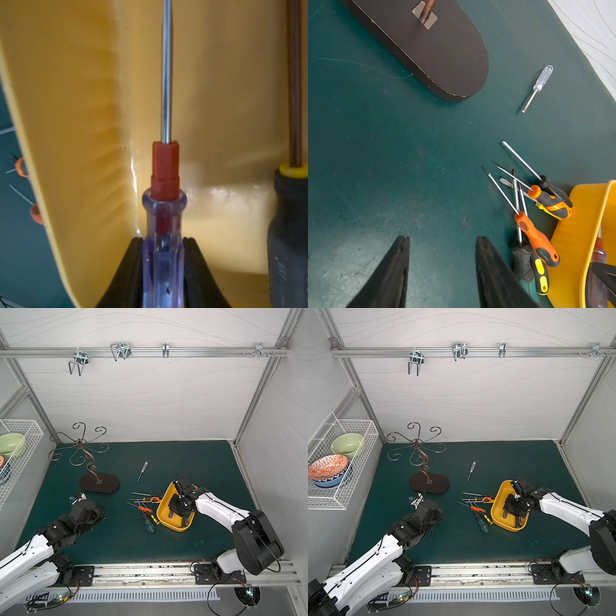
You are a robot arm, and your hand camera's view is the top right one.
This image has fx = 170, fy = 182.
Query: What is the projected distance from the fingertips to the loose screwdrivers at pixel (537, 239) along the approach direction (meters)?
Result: 0.095 meters
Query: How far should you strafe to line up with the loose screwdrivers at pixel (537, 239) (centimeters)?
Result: right: 12.7 centimeters
